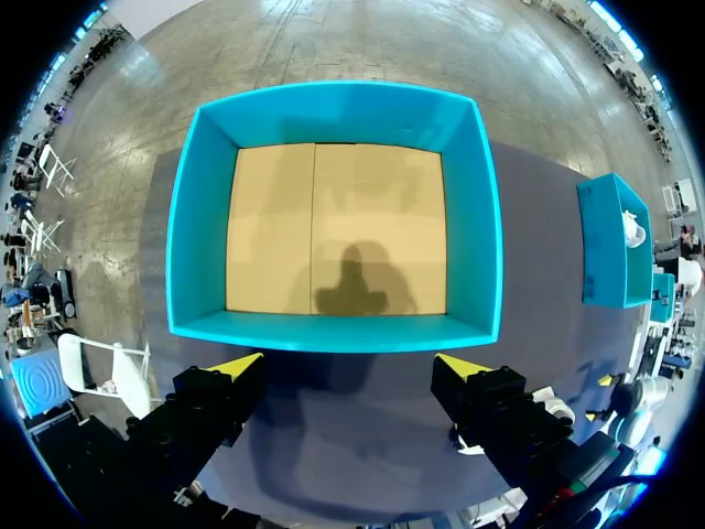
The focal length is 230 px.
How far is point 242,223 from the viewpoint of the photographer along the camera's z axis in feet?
1.128

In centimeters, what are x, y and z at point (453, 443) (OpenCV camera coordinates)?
(21.3, 35.8, 34.7)

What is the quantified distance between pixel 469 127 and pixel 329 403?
465 mm

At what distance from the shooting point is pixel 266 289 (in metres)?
0.343

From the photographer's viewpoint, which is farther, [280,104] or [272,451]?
[272,451]

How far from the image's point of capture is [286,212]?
344mm

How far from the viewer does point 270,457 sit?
34.6cm

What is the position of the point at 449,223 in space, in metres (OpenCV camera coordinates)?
(0.154, -0.073, 0.333)

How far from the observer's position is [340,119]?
28.2cm

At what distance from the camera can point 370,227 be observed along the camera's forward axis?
13.57 inches

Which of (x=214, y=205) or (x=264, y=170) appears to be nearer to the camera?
(x=214, y=205)

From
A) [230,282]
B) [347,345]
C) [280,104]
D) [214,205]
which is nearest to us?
[347,345]

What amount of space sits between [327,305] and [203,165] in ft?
0.907

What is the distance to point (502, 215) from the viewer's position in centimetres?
34.9

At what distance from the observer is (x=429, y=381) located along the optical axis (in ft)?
1.135

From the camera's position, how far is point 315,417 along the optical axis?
13.63 inches

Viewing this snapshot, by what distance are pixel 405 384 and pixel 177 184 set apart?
0.441m

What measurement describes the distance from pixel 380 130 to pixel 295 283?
26.6 centimetres

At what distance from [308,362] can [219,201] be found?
0.290 metres

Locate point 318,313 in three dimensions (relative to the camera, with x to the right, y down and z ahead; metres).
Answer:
(-0.047, 0.065, 0.343)

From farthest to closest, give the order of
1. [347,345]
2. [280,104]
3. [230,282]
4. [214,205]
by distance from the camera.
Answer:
[230,282], [214,205], [280,104], [347,345]

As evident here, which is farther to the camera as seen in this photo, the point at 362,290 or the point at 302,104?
the point at 362,290

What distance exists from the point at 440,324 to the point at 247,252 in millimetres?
302
